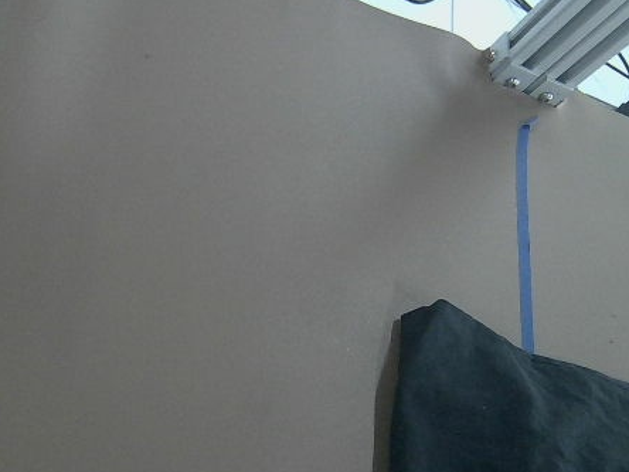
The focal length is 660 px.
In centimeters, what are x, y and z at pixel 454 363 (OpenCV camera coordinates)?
(8.4, 7.7, 39.8)

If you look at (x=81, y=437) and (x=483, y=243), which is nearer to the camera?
(x=81, y=437)

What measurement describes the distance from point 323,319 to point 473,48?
271 mm

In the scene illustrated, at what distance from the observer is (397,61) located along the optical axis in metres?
0.489

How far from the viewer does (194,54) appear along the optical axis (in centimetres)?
41.6

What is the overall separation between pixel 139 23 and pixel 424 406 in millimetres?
287

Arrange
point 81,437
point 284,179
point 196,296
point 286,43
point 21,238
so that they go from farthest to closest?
1. point 286,43
2. point 284,179
3. point 196,296
4. point 21,238
5. point 81,437

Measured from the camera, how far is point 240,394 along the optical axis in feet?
1.110

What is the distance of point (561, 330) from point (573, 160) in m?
0.149

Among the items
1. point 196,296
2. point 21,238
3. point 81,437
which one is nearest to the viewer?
point 81,437

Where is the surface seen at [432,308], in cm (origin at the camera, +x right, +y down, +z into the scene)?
(7.3, 4.5, 40.7)

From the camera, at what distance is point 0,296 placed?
1.015 feet

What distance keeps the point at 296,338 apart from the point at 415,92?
0.708ft

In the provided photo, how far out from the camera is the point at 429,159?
464mm

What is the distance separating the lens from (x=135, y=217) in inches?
13.98

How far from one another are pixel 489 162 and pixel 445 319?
13.9cm

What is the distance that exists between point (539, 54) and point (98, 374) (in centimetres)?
38.0

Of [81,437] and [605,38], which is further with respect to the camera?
[605,38]

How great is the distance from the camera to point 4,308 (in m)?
0.308

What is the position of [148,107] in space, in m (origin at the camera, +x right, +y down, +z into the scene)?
(-0.097, -0.075, 0.387)

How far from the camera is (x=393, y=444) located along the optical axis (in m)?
0.363

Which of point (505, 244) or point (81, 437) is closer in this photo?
point (81, 437)

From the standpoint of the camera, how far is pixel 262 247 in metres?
0.380
